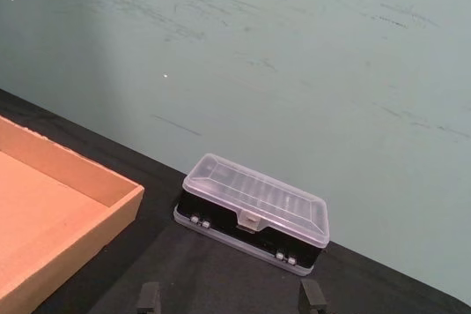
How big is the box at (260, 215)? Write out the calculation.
Physical size ≈ 15.3 cm
Opposite edges: (183, 183), (327, 244)
Apparent size = √((327 - 183)² + (244 - 183)²) = 156 px
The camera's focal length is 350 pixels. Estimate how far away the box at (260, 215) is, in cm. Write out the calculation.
Depth = focal length · physical size / apparent size = 350 · 15.3 / 156 = 34.3 cm
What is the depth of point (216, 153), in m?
0.734
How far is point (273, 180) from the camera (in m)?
0.406
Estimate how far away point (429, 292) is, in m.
0.408
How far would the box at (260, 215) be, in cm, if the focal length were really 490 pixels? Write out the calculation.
Depth = focal length · physical size / apparent size = 490 · 15.3 / 156 = 48.1 cm
